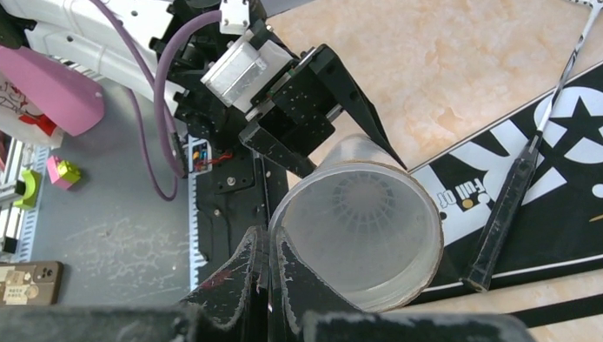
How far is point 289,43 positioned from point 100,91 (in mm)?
421

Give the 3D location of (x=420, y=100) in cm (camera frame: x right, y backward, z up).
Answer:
(17.2, -56.2, 10.2)

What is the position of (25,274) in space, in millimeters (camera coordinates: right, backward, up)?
(-489, -626, -183)

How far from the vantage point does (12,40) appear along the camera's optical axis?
41.9 cm

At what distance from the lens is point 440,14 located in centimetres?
61.3

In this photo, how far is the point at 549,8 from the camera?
0.561m

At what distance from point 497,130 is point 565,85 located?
0.101m

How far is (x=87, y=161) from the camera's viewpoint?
2.355ft

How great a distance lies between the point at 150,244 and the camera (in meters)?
0.592

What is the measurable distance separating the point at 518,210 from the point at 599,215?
0.256 ft

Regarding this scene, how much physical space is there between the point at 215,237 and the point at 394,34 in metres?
0.431

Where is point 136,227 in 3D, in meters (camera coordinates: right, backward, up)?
(-0.279, -0.616, -0.096)

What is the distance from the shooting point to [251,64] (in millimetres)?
254

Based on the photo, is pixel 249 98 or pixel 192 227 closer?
pixel 249 98

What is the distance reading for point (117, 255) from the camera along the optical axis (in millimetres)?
604

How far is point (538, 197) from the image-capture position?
0.453 metres

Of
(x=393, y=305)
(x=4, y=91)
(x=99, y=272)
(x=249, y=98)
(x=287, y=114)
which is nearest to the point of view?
(x=393, y=305)

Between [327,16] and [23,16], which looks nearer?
[23,16]

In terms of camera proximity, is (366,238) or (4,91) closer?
(366,238)

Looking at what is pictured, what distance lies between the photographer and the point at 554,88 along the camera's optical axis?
19.99 inches

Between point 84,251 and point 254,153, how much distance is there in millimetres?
347

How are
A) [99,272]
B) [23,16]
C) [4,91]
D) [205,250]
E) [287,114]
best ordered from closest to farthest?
[287,114]
[23,16]
[205,250]
[99,272]
[4,91]

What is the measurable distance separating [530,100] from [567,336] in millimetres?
289
